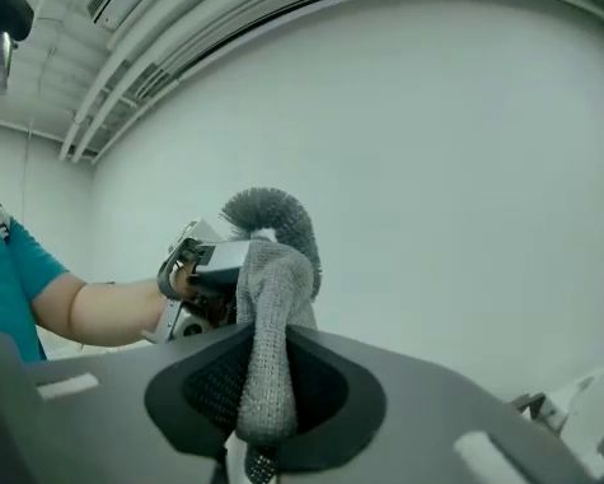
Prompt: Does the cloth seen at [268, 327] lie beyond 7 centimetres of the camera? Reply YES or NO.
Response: YES

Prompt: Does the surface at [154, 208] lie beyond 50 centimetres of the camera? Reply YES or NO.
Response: YES

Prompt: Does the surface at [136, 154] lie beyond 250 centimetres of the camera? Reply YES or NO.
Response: NO

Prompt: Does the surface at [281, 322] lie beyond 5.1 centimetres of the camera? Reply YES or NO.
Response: YES

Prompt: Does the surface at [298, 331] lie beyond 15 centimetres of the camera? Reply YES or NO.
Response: NO

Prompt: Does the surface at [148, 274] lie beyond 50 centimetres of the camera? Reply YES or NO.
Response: YES

